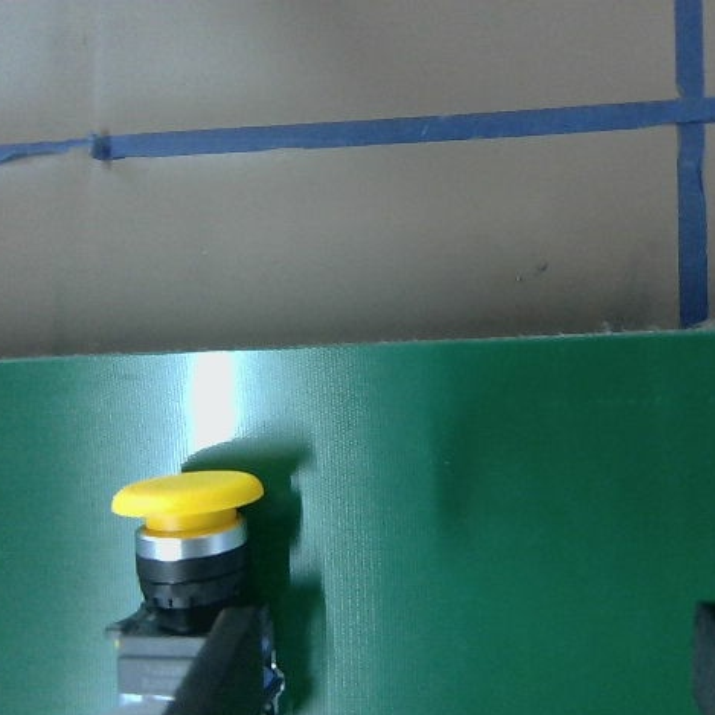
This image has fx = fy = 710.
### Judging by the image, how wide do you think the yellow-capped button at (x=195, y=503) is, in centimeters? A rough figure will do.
2cm

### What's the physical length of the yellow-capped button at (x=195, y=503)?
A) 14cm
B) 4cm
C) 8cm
B)

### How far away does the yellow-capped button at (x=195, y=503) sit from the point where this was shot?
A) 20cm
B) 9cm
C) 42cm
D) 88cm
A)

